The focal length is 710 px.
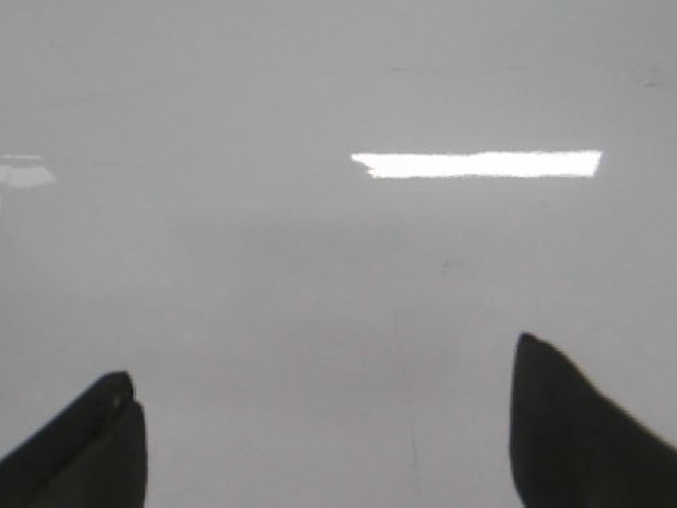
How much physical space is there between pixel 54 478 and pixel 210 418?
1.005ft

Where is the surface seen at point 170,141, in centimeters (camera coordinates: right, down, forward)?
(-9.0, -6.0, 37.8)

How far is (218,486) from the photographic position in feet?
1.252

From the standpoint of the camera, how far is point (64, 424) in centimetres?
9.5

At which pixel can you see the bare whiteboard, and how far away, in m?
(295,22), 0.367 m

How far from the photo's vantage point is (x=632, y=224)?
35.4cm

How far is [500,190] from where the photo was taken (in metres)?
0.360

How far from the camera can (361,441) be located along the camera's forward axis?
1.214ft

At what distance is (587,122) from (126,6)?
0.247 m

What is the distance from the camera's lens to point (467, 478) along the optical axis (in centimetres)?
36.4

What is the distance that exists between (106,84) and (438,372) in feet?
0.762

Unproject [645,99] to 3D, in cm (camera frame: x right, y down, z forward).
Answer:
(14.9, -7.5, 35.2)

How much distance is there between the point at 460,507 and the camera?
0.365 metres

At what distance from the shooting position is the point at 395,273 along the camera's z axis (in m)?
0.366

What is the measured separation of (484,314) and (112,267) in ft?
0.653
